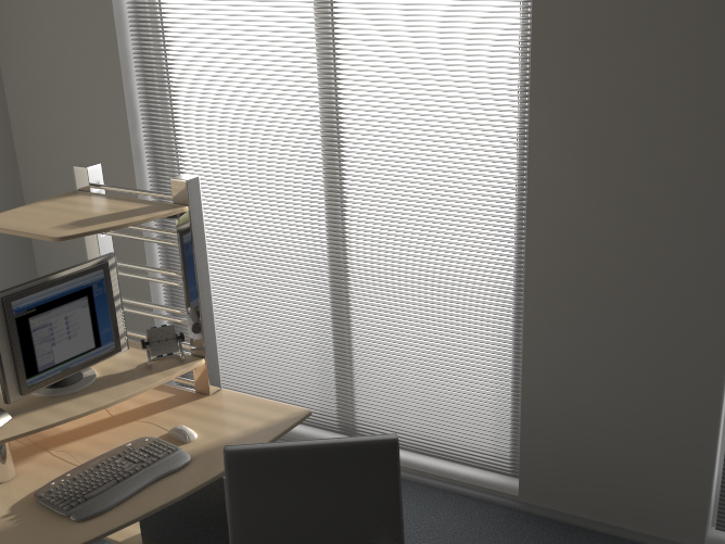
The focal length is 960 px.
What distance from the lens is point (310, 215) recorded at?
14.2 ft

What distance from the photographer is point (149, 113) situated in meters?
4.64

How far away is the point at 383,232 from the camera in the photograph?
4156 mm

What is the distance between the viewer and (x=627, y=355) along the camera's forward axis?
367 cm

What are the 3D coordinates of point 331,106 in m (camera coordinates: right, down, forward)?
(-0.13, -0.69, 4.10)

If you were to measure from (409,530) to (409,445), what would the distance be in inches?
20.1

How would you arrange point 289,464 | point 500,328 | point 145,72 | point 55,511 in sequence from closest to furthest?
point 289,464 < point 55,511 < point 500,328 < point 145,72

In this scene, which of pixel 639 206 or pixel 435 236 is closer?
pixel 639 206

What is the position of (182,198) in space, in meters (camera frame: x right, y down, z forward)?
(-0.63, -0.26, 3.43)

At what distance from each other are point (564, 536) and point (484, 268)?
1.17 metres

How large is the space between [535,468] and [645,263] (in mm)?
1062

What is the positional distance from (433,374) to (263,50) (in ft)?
5.17

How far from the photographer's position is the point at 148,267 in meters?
3.67

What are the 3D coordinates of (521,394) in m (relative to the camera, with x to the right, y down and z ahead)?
(0.66, 0.51, 3.97)

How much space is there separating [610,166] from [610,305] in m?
0.54

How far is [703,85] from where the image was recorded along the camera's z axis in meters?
3.23

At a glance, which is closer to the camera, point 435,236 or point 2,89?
point 435,236

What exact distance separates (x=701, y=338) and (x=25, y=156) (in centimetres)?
346

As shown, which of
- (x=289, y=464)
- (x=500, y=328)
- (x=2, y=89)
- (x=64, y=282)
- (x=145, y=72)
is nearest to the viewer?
(x=289, y=464)

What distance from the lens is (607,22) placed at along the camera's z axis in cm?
334

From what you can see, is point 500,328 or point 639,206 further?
point 500,328

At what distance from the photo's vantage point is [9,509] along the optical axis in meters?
2.98

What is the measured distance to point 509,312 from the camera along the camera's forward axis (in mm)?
3946
